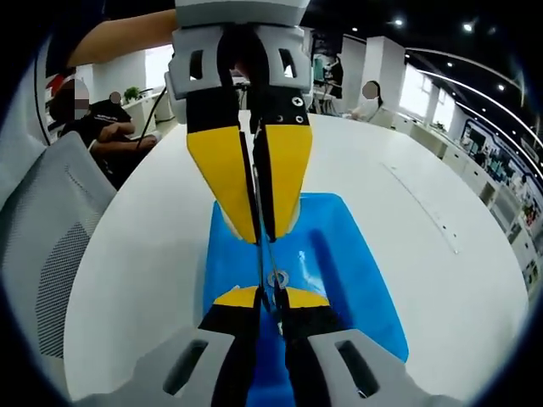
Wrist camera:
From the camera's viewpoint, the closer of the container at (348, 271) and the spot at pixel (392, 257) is the container at (348, 271).
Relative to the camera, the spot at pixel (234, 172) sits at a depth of 6.6 centimetres.
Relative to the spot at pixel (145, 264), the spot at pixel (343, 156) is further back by 23.0 centimetres.
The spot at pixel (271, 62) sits 7.0 centimetres from the camera.
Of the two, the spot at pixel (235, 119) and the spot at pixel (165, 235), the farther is the spot at pixel (165, 235).
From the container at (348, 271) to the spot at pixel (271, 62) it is 16.7 centimetres.
